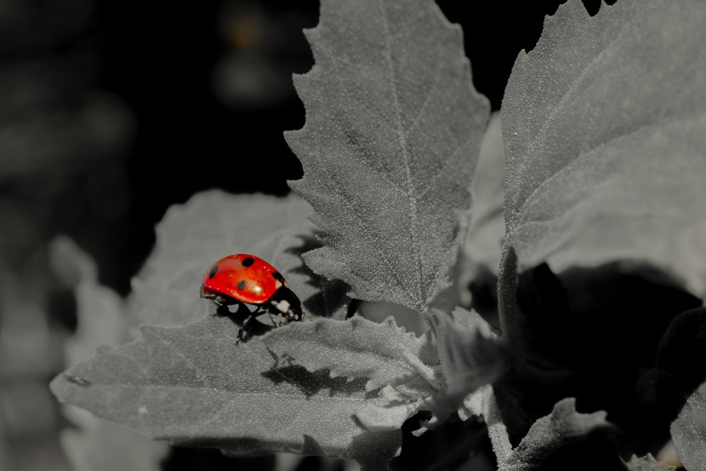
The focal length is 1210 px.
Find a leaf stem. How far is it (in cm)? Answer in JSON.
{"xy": [508, 294], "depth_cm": 7.9}
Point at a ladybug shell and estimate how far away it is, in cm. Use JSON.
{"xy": [242, 278], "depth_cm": 8.6}
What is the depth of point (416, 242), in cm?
7.8
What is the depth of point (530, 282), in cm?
9.0
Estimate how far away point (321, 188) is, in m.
0.078
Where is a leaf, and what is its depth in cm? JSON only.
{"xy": [224, 396], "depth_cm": 7.9}
